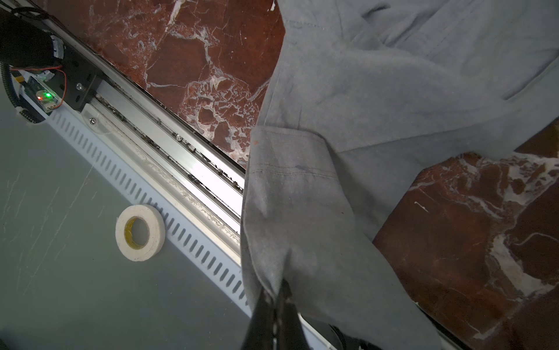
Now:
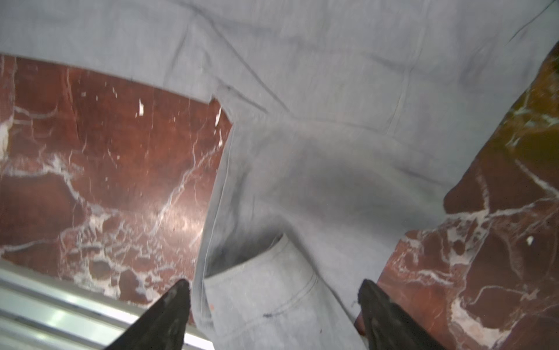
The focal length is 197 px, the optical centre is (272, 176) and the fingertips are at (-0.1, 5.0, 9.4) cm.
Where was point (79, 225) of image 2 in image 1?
[202, 80]
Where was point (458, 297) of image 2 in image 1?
[504, 234]
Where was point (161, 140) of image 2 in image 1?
[279, 32]
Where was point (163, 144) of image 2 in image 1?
[280, 35]
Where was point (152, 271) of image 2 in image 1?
[241, 128]
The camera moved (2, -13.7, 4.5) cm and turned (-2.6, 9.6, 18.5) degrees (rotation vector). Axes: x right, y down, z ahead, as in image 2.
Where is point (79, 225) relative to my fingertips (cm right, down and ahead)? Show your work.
Same point in image 1: (202, 80)
Lens distortion: small, but non-square pixels can throw off triangulation
Depth ≈ 19.8 cm
Right of the camera ≈ -19.5 cm
Down from the camera ≈ 4.6 cm
Offset = (right, down, depth) − fingertips = (-19.5, 4.6, 19.8) − (-0.1, 5.0, 9.4) = (-19.4, -0.4, 10.4) cm
Would the fingertips close on that exact spot? no
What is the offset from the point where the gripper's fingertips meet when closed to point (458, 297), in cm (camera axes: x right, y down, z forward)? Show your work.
Same point in image 1: (504, 234)
Lens distortion: small
Corrected for the turn = (504, 234) rotated by (2.6, -9.6, -18.5) degrees = (441, 157)
Disparity in y = 157 − 297 = -140 px
Pixels from centre = 157 − 176 = -19 px
Depth = (focal length × move down − pixels from centre × move ahead) / disparity = (197 × (-13.7) − (-19) × 4.5) / (-140) = (-2698.9 − (-85.5)) / (-140) = -2613.4 / (-140) = 18.7 cm
Right of the camera ≈ 17.8 cm
Down from the camera ≈ 10.8 cm
Offset = (right, down, depth) − fingertips = (17.8, 10.8, 18.7) − (-0.1, 5.0, 9.4) = (17.9, 5.8, 9.3) cm
Would the fingertips close on that exact spot? no
